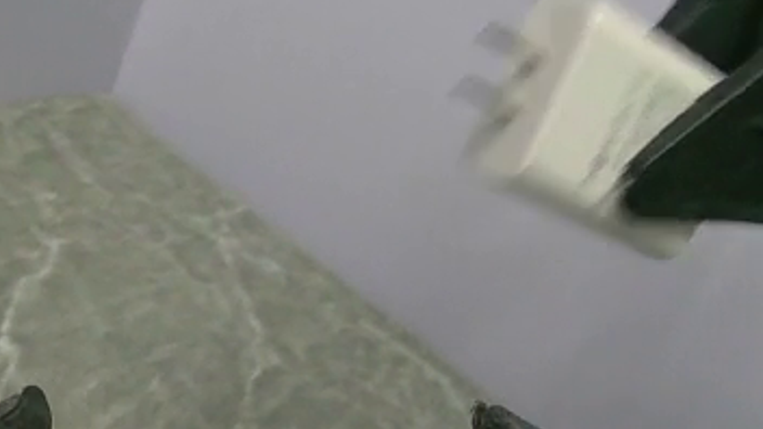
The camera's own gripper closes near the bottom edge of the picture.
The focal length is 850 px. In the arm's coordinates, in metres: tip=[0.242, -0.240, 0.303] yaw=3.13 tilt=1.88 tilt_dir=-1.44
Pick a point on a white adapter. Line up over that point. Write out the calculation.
White adapter: at (595, 85)
Spot straight below the gripper: below the image
Offset right in the image ≈ 0.049 m
Offset up in the image ≈ 0.070 m
Image right, in the arm's axes = (cos(yaw), sin(yaw)) = (cos(3.13), sin(3.13)) = (-1.000, 0.012)
Image up, in the arm's axes = (-sin(yaw), cos(yaw)) = (-0.012, -1.000)
Move = offset right × image right + offset up × image up = 0.049 × (-1.000, 0.012) + 0.070 × (-0.012, -1.000) = (-0.050, -0.069) m
Target = tip + move = (0.242, -0.240) + (-0.050, -0.069) = (0.192, -0.309) m
Length of the move = √((-0.050)² + (-0.069)²) = 0.085 m
Already lined up (within 0.02 m)? 0.085 ≥ 0.02, so no
